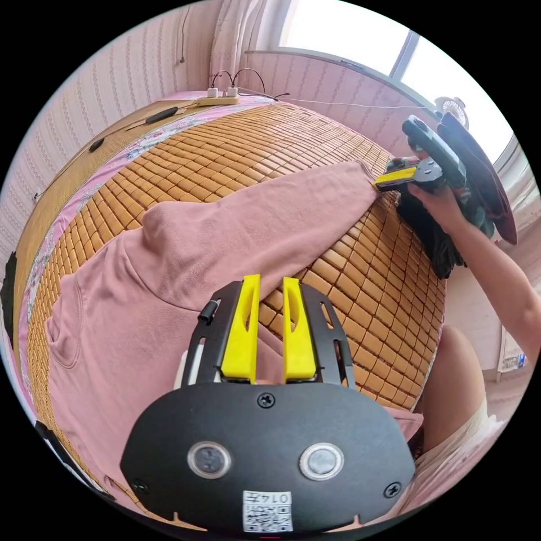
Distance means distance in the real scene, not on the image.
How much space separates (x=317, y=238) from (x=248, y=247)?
0.10m

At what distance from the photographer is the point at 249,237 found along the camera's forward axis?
0.20 metres

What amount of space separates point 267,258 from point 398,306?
0.22 m

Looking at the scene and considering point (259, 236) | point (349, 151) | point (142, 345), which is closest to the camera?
point (142, 345)

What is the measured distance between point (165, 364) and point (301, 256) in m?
0.20

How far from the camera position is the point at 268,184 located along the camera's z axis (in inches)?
9.45

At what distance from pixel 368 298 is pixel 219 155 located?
1.247 feet

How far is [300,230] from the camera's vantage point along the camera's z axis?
0.22 meters

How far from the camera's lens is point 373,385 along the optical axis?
0.518 ft

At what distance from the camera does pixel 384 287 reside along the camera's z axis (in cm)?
21.1

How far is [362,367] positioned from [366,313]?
0.07 m

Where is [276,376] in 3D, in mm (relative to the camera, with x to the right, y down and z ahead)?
(4, 98, 136)

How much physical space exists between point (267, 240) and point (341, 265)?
0.11 meters

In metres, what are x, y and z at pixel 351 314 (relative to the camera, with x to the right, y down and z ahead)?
(0.102, 0.051, 0.189)

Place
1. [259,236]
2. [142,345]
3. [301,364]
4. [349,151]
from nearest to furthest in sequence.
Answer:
[301,364], [142,345], [259,236], [349,151]

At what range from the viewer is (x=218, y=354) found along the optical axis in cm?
6.5

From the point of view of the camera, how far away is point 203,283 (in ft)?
0.53

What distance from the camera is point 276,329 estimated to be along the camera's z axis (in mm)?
171

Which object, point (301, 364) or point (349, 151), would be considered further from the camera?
point (349, 151)

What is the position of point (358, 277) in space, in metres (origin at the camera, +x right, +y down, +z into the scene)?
(0.121, 0.004, 0.209)

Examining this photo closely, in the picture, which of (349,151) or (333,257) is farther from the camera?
(349,151)

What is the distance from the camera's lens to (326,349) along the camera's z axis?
69 mm
